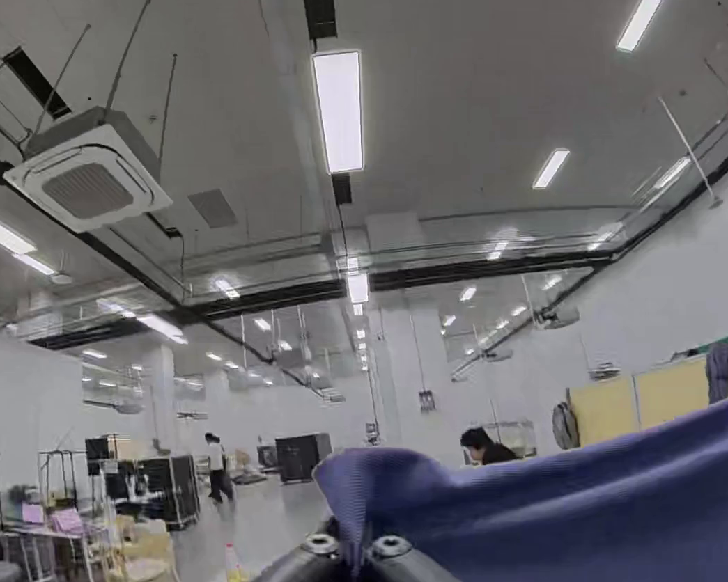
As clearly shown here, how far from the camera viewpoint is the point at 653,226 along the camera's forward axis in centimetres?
554.5

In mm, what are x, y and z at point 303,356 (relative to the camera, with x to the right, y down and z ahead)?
(-1196, 1285, 7652)

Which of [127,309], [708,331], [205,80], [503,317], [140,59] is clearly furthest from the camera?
[503,317]

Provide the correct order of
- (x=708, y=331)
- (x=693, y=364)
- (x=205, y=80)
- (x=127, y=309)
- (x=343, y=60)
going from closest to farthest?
(x=693, y=364) → (x=343, y=60) → (x=205, y=80) → (x=708, y=331) → (x=127, y=309)

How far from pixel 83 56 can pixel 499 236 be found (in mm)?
7236

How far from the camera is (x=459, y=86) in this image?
4.722m

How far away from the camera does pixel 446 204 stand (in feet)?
23.899

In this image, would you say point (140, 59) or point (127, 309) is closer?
point (140, 59)

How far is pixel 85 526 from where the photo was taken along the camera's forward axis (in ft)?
8.033

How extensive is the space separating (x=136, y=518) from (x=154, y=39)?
20.345ft

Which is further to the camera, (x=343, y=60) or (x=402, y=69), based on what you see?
(x=402, y=69)

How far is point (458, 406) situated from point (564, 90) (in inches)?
206.10

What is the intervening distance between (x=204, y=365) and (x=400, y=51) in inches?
260.92

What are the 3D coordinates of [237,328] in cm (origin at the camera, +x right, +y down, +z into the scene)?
(-257.9, 73.5, 776.6)

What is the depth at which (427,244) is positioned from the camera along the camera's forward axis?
7.034m

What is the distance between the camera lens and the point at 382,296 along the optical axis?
23.232 feet

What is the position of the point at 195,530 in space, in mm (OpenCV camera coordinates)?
(-2726, 3753, 5140)

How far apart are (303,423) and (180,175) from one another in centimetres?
488.0

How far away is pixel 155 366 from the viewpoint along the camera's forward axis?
22.383 ft

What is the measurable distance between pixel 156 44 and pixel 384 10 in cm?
239.9

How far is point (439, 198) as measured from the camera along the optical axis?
23.241 ft

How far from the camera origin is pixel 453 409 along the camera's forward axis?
20.781 feet

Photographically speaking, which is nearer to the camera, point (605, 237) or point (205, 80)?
point (205, 80)
